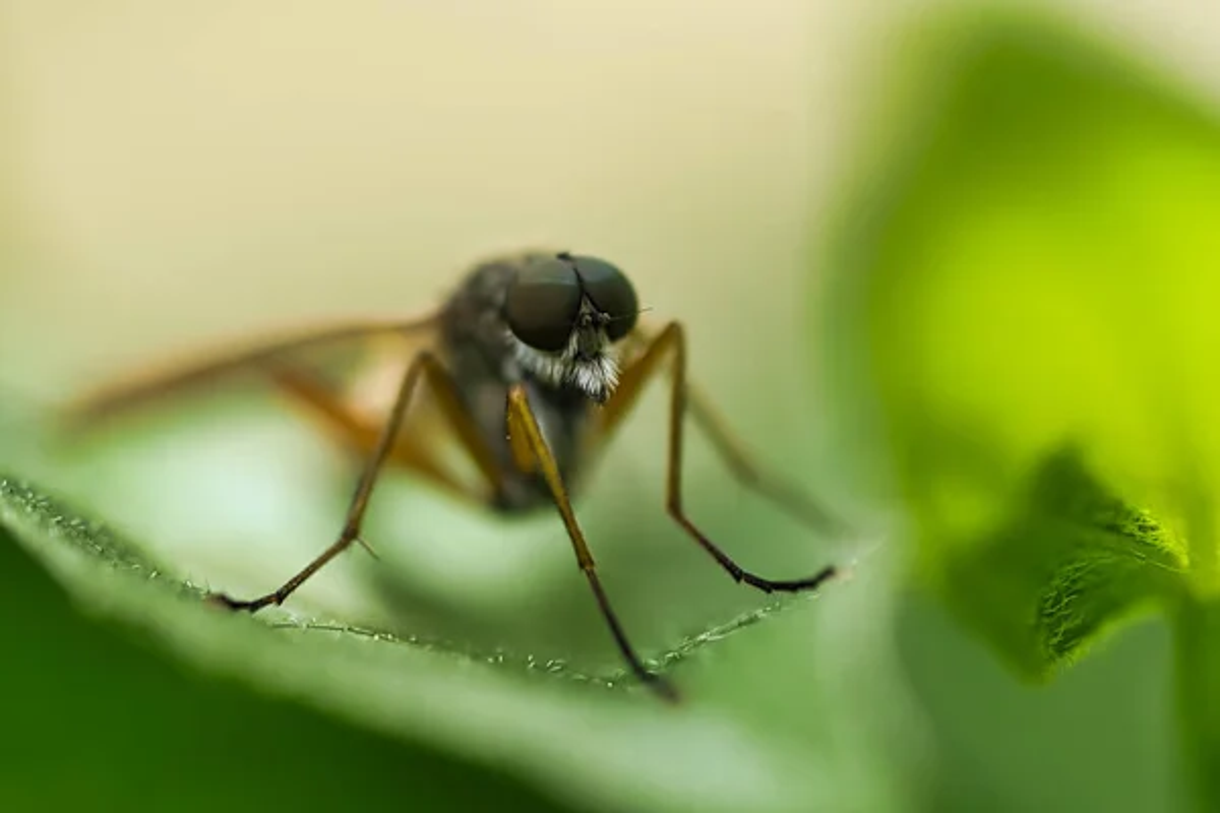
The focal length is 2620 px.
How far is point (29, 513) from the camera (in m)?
0.030
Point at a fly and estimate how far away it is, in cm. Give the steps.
Location: (495, 405)
Endpoints: (74, 405), (830, 521)
Span in the image = √((830 - 74)² + (521 - 405)²) = 765 px
Real span ≈ 1.2 cm
Distance from the camera = focal length × real span / span in the image = 2620 × 1.2 / 765 = 4.1 cm
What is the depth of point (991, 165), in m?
0.035
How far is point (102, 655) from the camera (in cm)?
3.0
